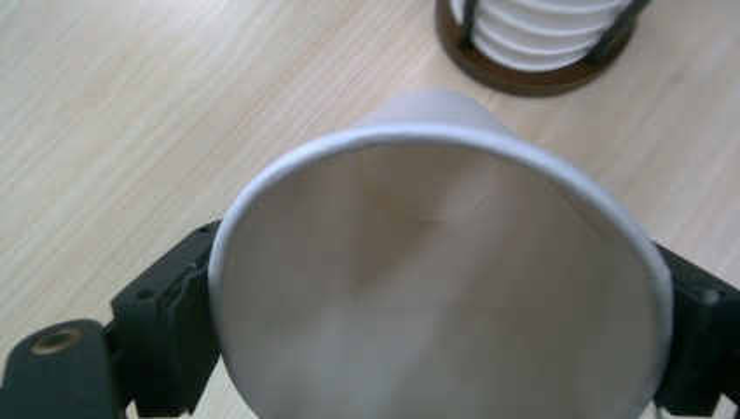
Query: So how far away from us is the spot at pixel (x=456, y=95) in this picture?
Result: I'd estimate 19.4 cm.
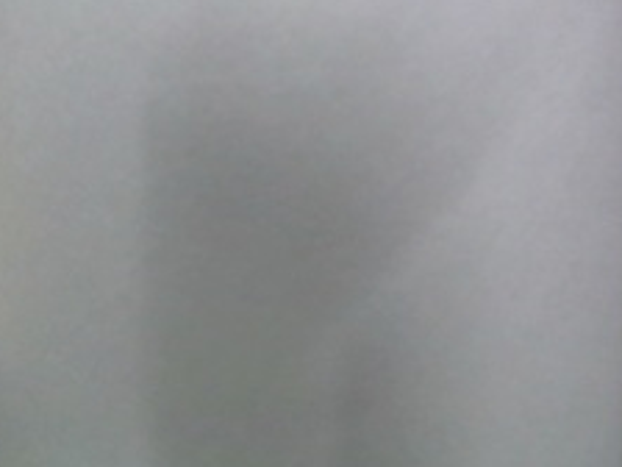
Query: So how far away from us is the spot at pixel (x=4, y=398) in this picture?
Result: I'd estimate 5.5 cm.
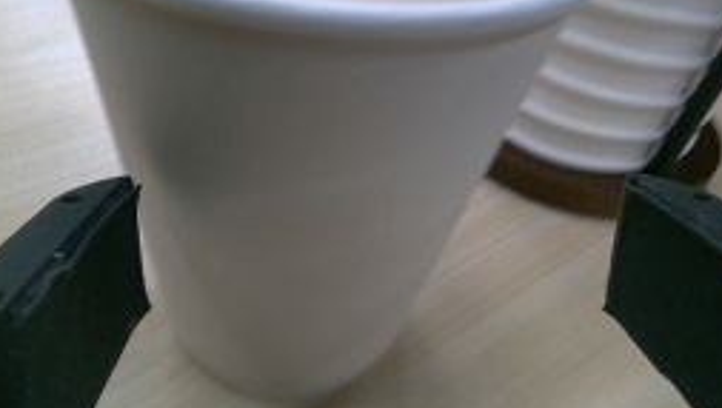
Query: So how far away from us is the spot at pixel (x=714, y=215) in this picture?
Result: I'd estimate 8.3 cm.
